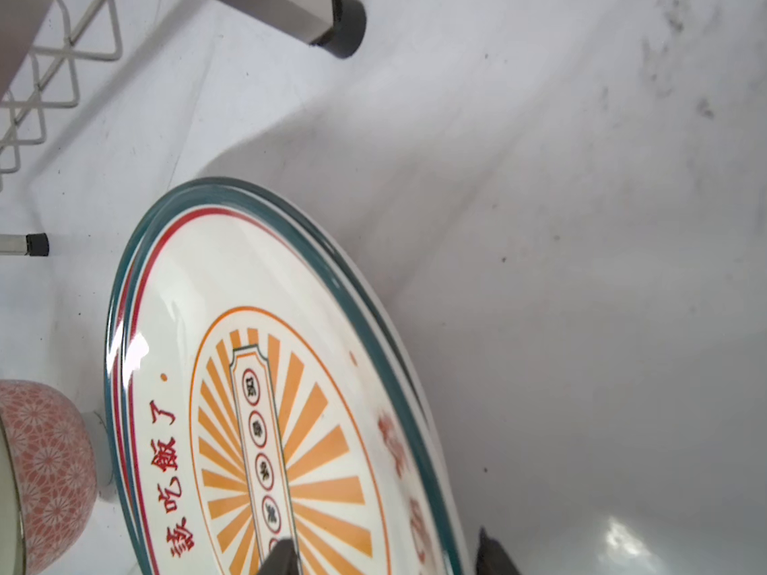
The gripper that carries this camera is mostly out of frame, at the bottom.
Q1. Test item: indicate whether the dish rack at pixel [1, 31] is located left or right of the gripper.
A1. Left

Q2. how far forward along the approach axis is the dish rack at pixel [1, 31] relative to the finger tips
(in centimetres)
A2. 6 cm

